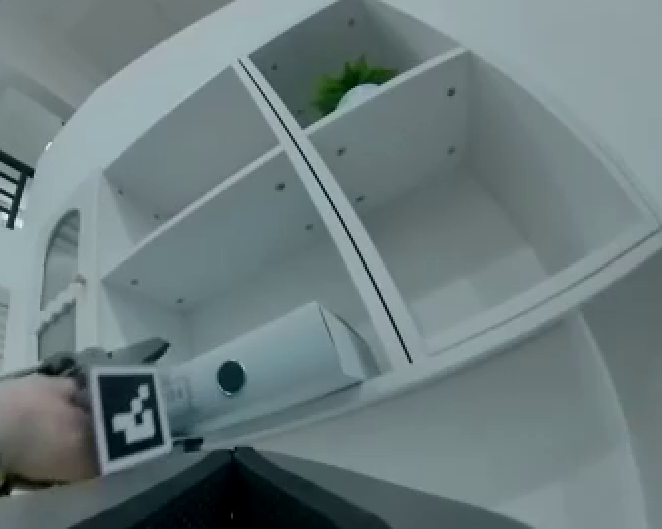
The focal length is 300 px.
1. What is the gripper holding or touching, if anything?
It seems to be at the end of a long pale box, but it's unclear whether it is gripping it.
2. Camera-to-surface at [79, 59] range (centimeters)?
240 cm
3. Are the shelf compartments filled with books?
No, there are no books.
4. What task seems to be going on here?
Someone seems to be placing a long pale box on a white shelf or taking it off.
